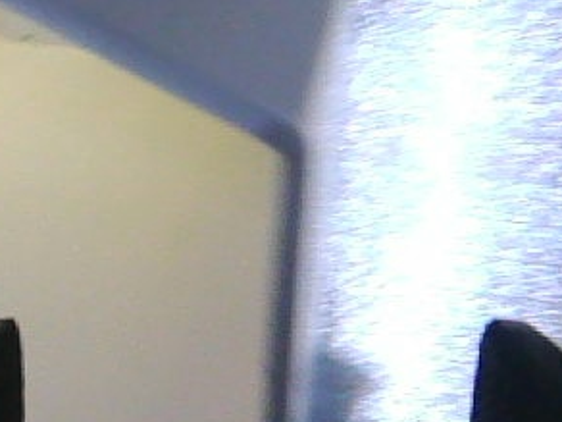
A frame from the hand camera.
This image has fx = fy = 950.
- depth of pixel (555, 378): 10.3 cm
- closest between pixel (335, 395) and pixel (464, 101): pixel (464, 101)
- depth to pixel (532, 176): 59.8 cm
